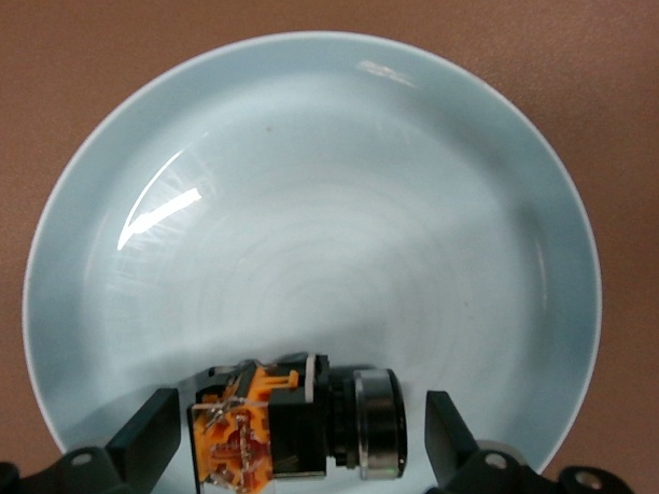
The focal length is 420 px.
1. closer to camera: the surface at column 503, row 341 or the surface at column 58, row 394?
the surface at column 58, row 394
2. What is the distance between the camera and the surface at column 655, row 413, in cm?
17.2 centimetres
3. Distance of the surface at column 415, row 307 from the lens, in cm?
15.2 centimetres
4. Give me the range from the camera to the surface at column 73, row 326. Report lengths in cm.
13.6 centimetres
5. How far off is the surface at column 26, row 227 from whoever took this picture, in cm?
14.2 centimetres
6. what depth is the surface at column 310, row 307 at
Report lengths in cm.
14.9 centimetres
